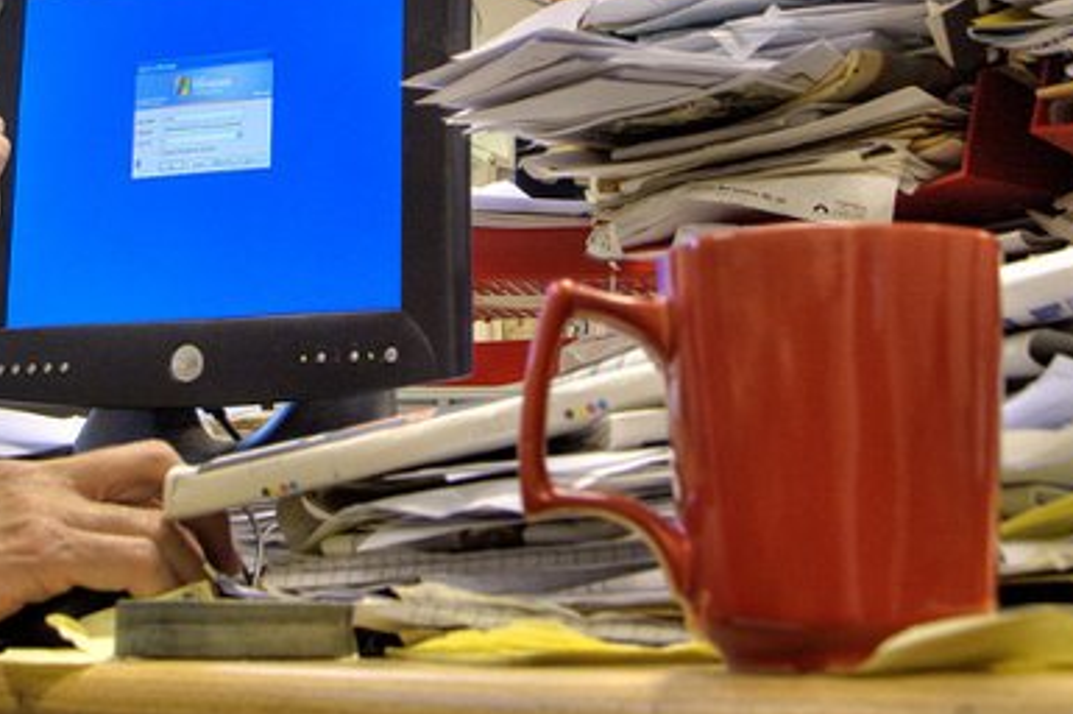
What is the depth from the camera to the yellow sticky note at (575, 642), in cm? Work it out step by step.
Edge pixels: (392, 650), (713, 652)
True span across the view ≈ 9.7 cm
Apparent span = √((713 - 392)² + (652 - 650)²) = 321 px
Focal length ≈ 1750 px
Depth = focal length × true span / apparent span = 1750 × 9.7 / 321 = 52.9 cm
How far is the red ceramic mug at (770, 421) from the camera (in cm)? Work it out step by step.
Edge pixels: (517, 445), (999, 445)
True span across the view ≈ 12.3 cm
Apparent span = 999 - 517 = 482 px
Depth = focal length × true span / apparent span = 1750 × 12.3 / 482 = 44.7 cm
